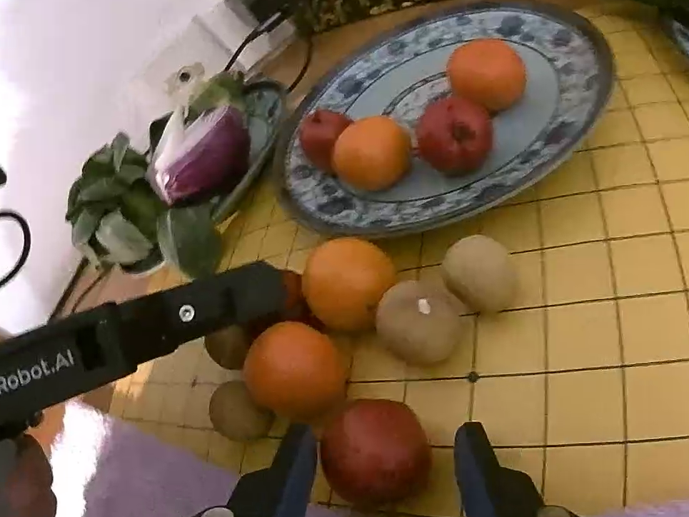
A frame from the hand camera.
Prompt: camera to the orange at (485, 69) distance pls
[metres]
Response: 0.152

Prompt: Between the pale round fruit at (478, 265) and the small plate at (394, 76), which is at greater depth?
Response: small plate

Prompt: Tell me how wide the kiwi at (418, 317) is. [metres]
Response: 0.027

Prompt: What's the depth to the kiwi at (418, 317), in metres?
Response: 0.131

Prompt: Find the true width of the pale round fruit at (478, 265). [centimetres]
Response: 2.2

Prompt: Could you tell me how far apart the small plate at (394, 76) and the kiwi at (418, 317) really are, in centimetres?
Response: 17.7

